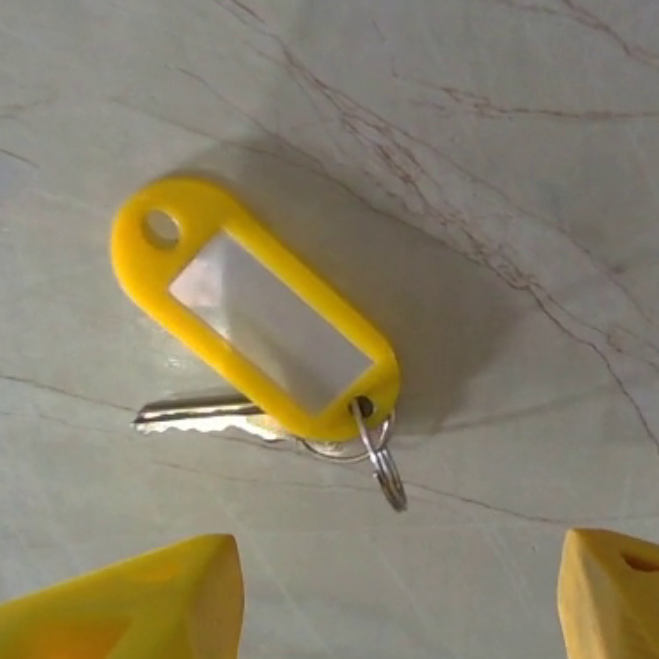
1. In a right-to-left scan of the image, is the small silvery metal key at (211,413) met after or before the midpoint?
after
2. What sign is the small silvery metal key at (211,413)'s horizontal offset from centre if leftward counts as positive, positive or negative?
positive
